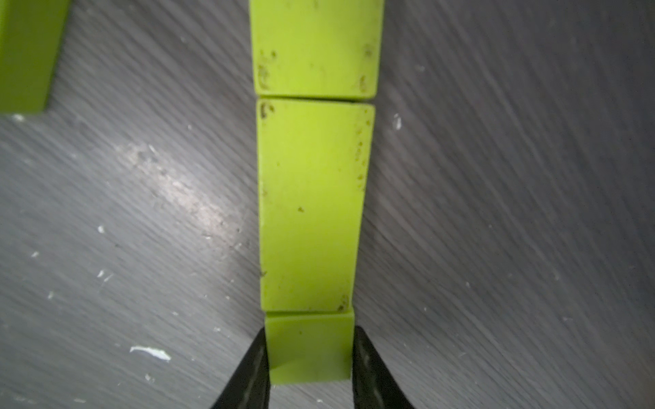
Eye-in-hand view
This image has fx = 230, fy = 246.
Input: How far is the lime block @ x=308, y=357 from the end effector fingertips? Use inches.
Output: 0.6
